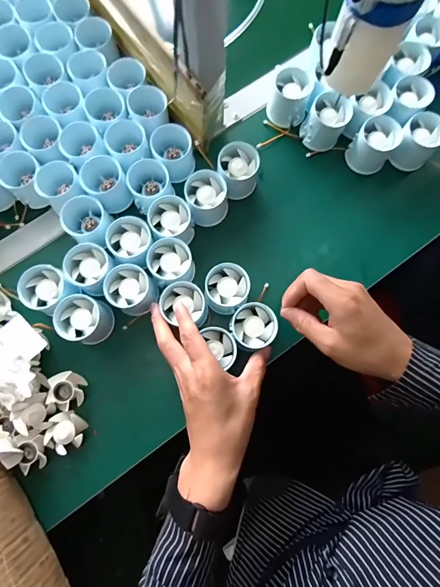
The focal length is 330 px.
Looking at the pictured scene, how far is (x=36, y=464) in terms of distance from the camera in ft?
1.24

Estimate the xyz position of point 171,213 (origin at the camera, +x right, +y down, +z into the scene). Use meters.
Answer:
(-0.059, -0.098, 0.403)

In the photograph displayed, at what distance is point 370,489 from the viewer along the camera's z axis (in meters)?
0.48

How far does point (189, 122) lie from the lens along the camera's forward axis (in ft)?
1.41

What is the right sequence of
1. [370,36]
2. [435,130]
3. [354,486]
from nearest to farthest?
1. [370,36]
2. [435,130]
3. [354,486]

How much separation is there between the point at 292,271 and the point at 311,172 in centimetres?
15.5

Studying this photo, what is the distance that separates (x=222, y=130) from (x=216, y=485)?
0.45 metres

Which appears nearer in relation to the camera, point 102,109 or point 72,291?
point 72,291

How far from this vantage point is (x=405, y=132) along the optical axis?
0.42 meters

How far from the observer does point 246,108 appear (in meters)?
0.47

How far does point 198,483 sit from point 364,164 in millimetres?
436

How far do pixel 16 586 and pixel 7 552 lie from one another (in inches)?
1.18

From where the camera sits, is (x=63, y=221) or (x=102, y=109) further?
(x=102, y=109)

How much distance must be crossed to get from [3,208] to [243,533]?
582mm

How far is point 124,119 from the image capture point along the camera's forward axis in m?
0.42

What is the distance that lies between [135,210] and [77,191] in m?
0.07

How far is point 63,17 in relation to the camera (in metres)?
0.47

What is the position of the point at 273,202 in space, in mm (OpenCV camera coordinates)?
(76, -129, 460)

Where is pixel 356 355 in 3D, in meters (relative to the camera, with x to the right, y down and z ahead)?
(0.132, 0.060, 0.318)

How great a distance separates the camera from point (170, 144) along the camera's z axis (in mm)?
447

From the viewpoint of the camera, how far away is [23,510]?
357 mm

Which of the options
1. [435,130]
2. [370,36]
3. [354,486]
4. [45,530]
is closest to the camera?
[370,36]
